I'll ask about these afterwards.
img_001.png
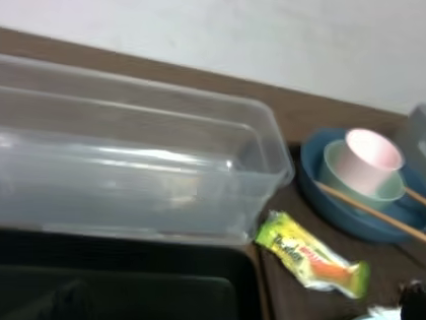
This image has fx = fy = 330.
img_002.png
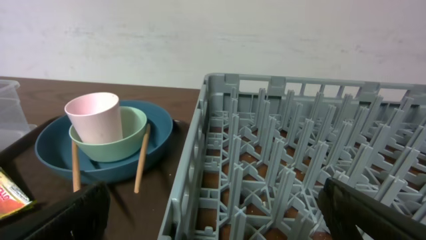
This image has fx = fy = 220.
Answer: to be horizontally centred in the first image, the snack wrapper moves left.
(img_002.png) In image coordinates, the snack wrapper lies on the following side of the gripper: left.
